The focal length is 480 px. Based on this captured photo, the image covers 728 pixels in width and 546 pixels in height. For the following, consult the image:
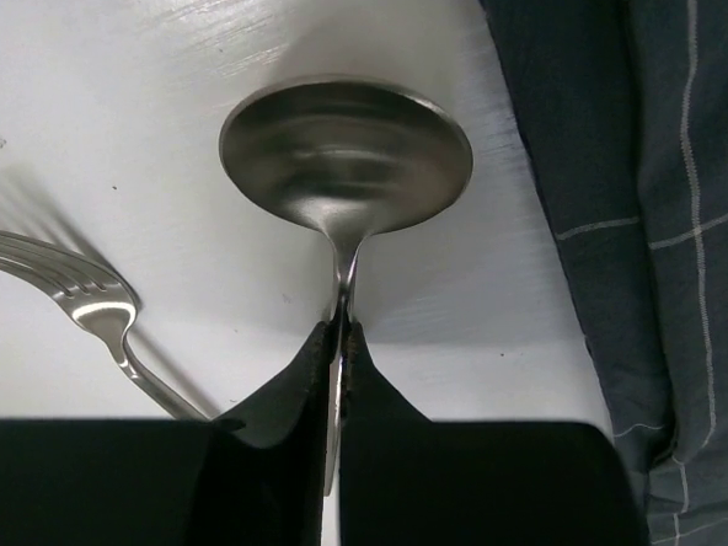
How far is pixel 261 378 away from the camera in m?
0.170

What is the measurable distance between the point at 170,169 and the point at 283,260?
0.036 m

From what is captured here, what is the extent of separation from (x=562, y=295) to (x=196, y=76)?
104 mm

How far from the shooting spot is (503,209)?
0.371 ft

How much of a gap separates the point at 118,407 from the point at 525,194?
17.5 centimetres

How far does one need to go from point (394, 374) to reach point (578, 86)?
10.5cm

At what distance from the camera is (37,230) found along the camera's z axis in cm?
12.9

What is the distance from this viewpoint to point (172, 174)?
113mm

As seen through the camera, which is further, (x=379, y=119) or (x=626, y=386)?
(x=626, y=386)

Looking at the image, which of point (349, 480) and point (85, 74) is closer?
point (349, 480)

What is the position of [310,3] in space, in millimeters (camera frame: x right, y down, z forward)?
(-9, -48, 85)

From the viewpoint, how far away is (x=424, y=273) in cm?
12.9

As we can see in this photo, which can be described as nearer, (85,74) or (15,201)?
(85,74)

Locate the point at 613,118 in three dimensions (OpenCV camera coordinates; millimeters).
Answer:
(47, -29, 91)

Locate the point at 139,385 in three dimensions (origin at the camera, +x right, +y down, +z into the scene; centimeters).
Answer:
(-7.9, 4.0, 16.8)

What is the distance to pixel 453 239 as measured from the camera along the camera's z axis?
120mm

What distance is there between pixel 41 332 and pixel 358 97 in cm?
14.0

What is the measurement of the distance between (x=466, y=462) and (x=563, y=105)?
0.080m

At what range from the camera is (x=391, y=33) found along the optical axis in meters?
0.088

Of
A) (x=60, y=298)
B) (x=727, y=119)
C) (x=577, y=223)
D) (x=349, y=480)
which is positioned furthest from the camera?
(x=60, y=298)

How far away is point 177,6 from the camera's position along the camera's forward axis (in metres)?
0.088

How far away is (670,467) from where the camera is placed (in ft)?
0.568

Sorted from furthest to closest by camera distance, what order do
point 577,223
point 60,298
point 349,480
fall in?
point 60,298, point 577,223, point 349,480
